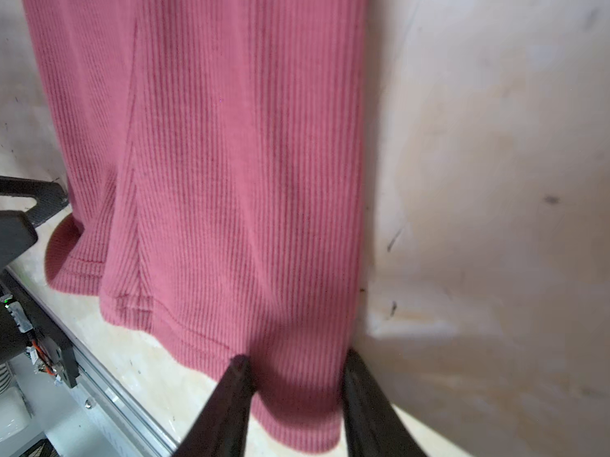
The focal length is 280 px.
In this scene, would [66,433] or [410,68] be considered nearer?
[410,68]

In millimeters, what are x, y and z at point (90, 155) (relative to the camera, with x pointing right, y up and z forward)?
(-98, 31, 120)

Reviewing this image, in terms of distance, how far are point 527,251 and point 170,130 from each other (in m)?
0.098

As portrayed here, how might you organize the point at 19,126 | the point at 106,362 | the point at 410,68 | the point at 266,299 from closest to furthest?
the point at 410,68 → the point at 266,299 → the point at 19,126 → the point at 106,362

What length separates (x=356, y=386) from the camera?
79 millimetres

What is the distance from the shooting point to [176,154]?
86mm

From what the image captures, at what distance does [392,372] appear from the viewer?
0.090 metres

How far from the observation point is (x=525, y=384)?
7.2 centimetres

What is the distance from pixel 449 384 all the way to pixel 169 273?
102 millimetres

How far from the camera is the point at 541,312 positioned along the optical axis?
2.55 inches

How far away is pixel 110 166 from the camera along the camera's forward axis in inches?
4.50

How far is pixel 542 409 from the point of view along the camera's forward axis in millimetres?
72

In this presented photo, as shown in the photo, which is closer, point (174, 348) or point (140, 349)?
point (174, 348)

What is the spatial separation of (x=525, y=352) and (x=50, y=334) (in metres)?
0.383

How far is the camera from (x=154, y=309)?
12.4 cm

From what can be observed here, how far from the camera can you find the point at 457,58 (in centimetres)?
5.6

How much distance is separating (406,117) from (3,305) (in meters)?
0.439

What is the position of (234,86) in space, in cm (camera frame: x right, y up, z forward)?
(-1.9, 3.6, 7.2)

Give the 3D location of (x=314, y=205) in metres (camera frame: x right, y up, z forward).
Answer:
(0.002, 0.006, 0.075)

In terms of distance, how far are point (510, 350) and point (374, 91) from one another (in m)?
0.068

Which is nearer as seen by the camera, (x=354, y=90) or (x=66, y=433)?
(x=354, y=90)

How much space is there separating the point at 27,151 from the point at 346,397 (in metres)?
0.248

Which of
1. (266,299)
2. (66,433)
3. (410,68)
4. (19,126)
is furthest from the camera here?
(66,433)
